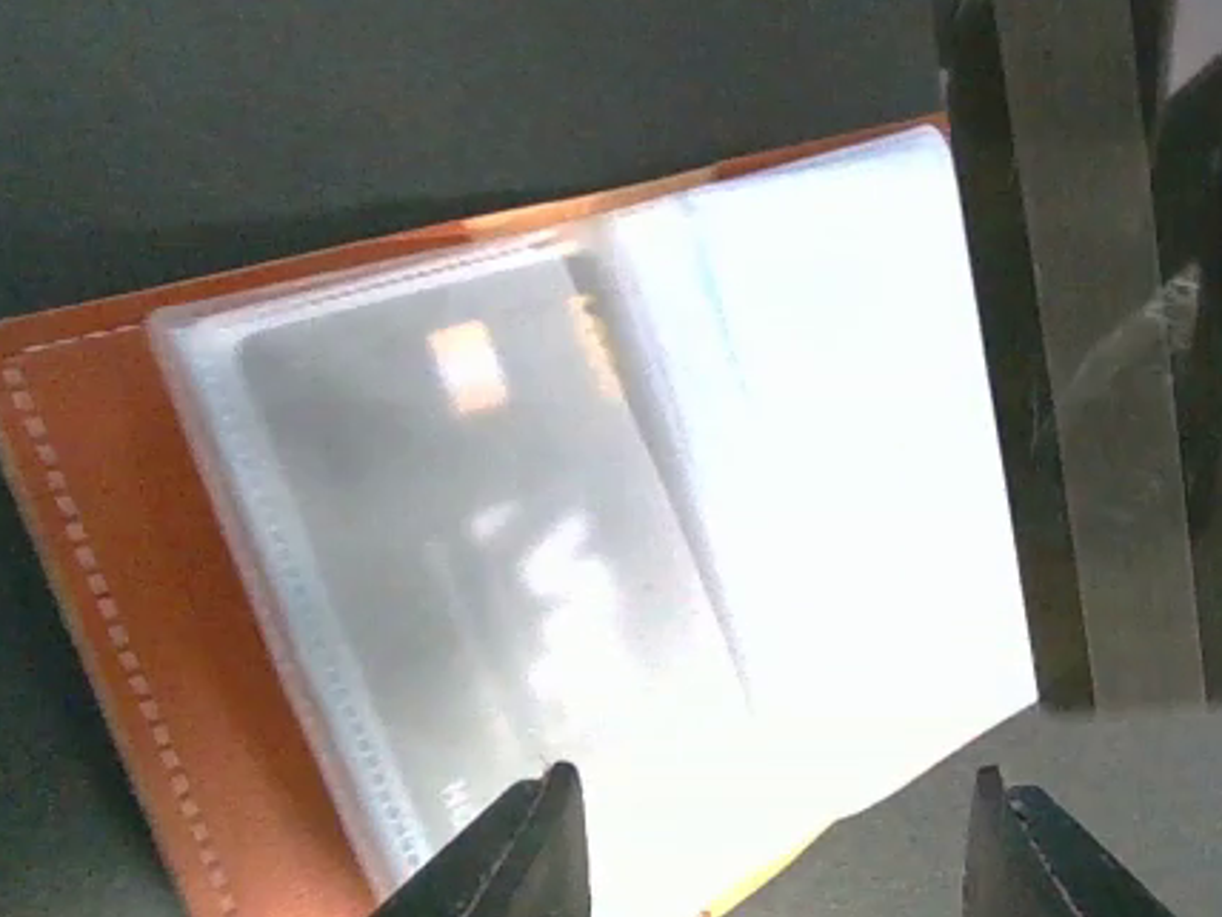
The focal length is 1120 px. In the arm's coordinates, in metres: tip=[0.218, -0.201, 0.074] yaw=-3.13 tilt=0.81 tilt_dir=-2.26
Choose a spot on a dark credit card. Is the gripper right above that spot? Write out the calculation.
Dark credit card: at (1197, 444)
Where the gripper would land: (528, 761)
Gap right in the picture ≈ 0.045 m
Gap up in the picture ≈ 0.036 m
Picture right, in the arm's axes = (cos(yaw), sin(yaw)) = (cos(-3.13), sin(-3.13)) = (-1.000, -0.012)
Picture up, in the arm's axes = (-sin(yaw), cos(yaw)) = (0.012, -1.000)
Move = gap right × picture right + gap up × picture up = 0.045 × (-1.000, -0.012) + 0.036 × (0.012, -1.000) = (-0.045, -0.037) m
New position = tip + move = (0.218, -0.201) + (-0.045, -0.037) = (0.173, -0.238) m
Distance to move = √((-0.045)² + (-0.037)²) = 0.058 m
Lined up (within 0.02 m)? 0.058 ≥ 0.02, so no
